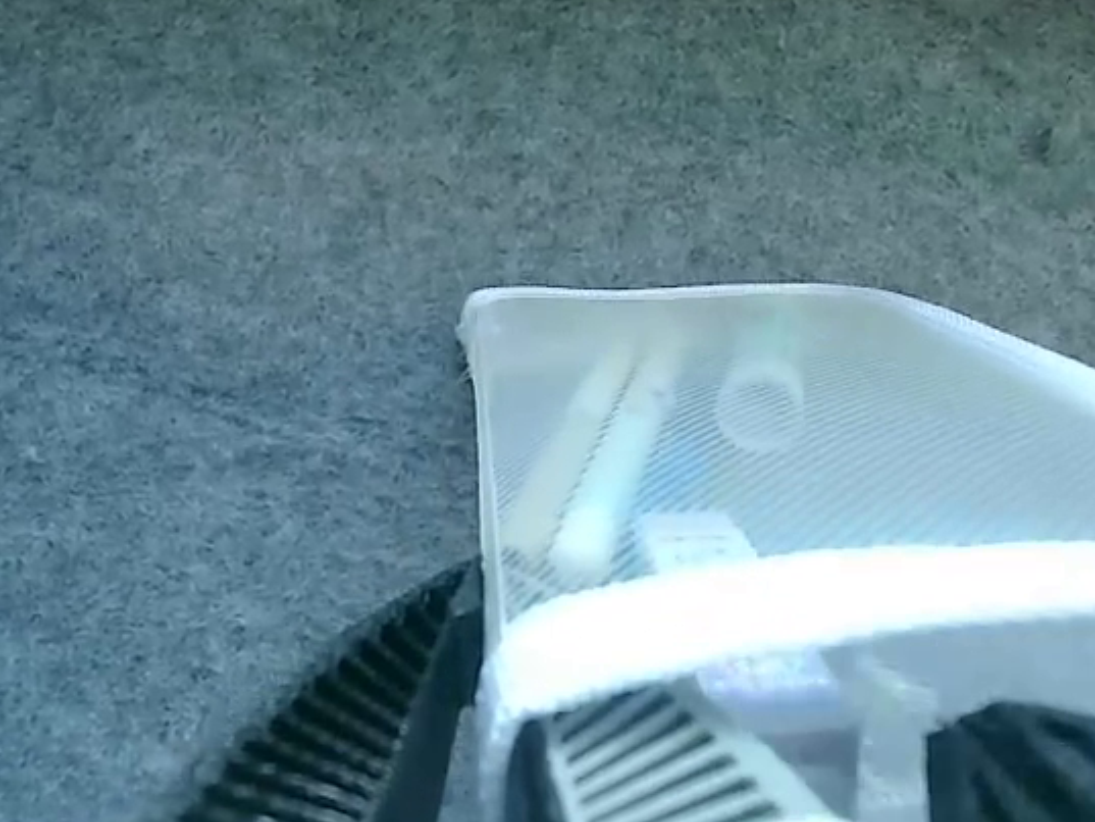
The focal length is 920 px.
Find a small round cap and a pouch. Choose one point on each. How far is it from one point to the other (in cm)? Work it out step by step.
Small round cap: at (759, 398), depth: about 26.8 cm
Pouch: at (820, 453), depth: about 25.9 cm
Difference in the image plane: about 2.2 cm
Depth difference = 26.8 - 25.9 = 0.9 cm
Distance = sqrt(difference in the image plane^2 + depth difference^2) = sqrt(2.2^2 + 0.9^2) = 2.4 cm
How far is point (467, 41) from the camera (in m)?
0.32
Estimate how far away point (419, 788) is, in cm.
10.4
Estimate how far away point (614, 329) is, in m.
0.28
